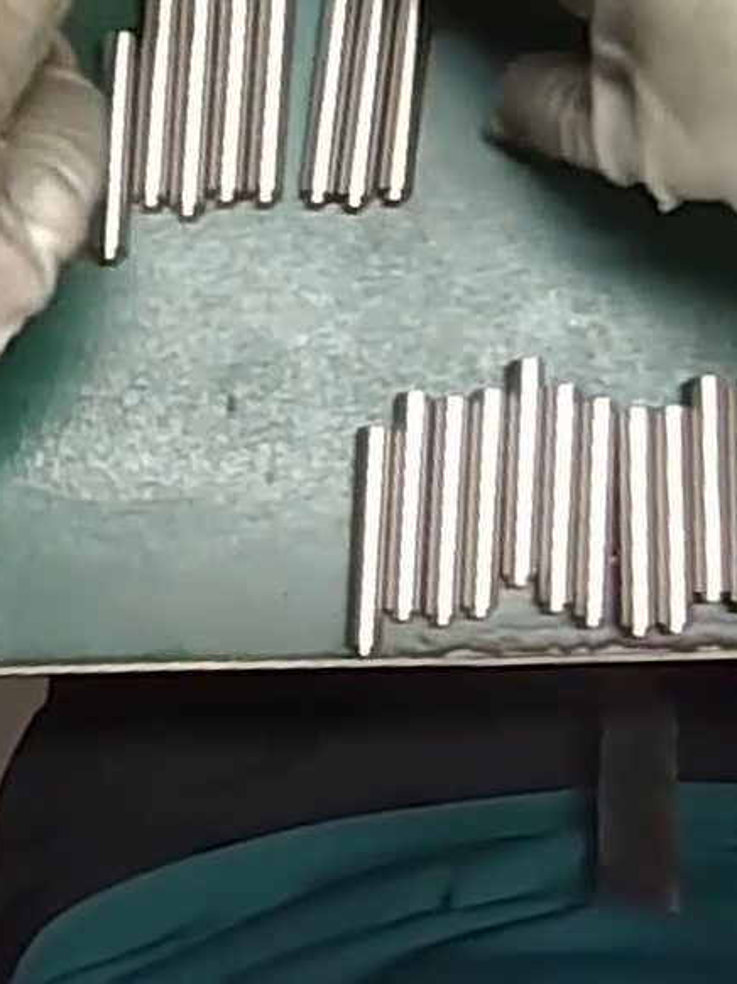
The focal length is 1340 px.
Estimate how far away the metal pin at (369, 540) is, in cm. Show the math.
Endpoints: (372, 425), (364, 657)
Actual size ≈ 4.9 cm
Apparent size = √((372 − 364)² + (657 − 425)²) = 232 px
Distance from the camera = focal length × actual size / apparent size = 1340 × 4.9 / 232 = 28.3 cm
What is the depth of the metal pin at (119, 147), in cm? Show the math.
Endpoints: (122, 30), (114, 263)
Actual size ≈ 5.0 cm
Apparent size = √((122 − 114)² + (263 − 30)²) = 233 px
Distance from the camera = focal length × actual size / apparent size = 1340 × 5.0 / 233 = 28.8 cm
